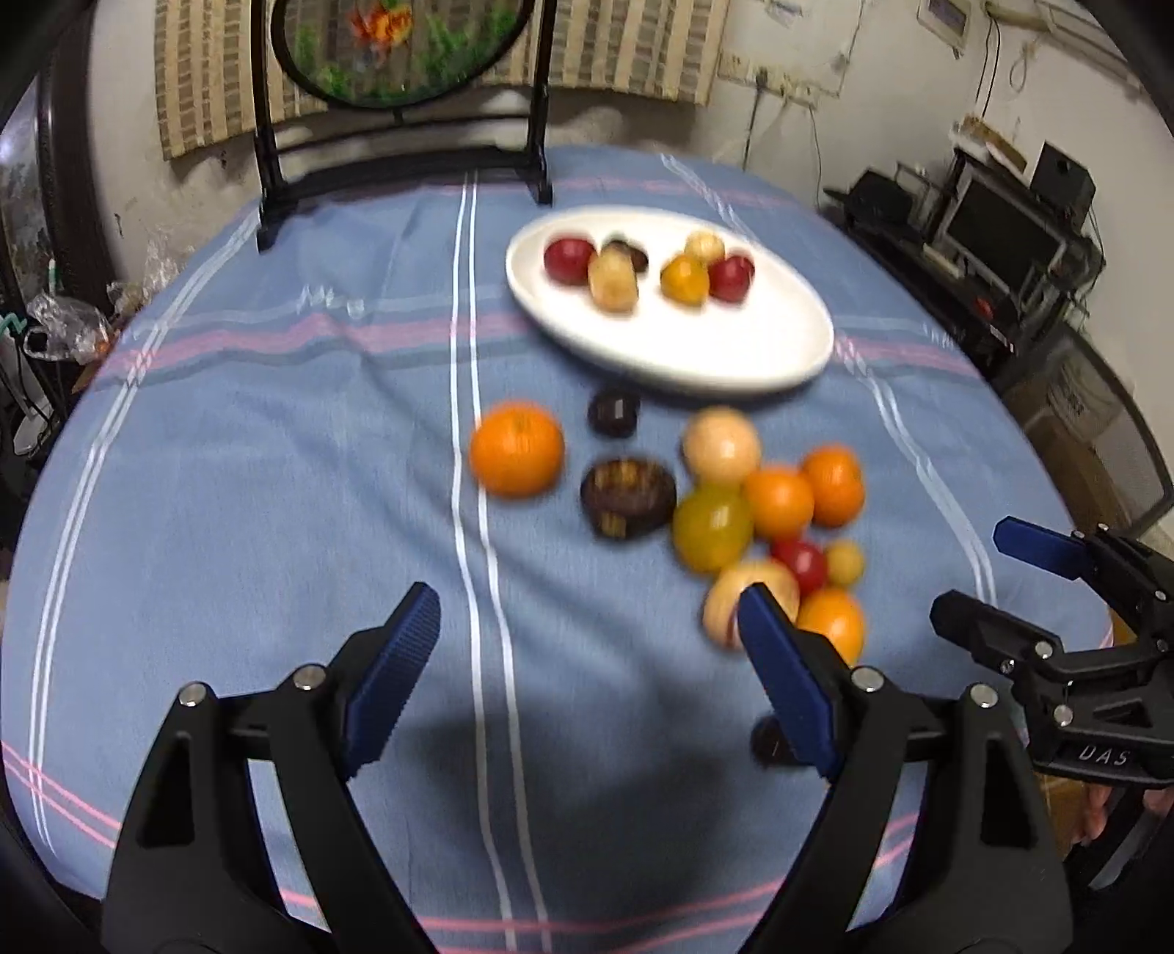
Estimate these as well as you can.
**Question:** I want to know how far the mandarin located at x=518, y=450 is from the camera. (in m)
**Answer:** 0.201 metres

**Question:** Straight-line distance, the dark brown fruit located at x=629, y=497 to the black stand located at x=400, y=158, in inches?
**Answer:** 20.3 inches

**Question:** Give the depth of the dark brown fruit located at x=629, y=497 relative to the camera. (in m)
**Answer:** 0.203 metres

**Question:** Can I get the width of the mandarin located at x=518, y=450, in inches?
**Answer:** 1.7 inches

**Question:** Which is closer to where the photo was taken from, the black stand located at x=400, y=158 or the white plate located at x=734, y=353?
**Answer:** the white plate

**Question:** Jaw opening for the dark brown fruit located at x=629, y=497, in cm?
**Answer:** 4.5 centimetres

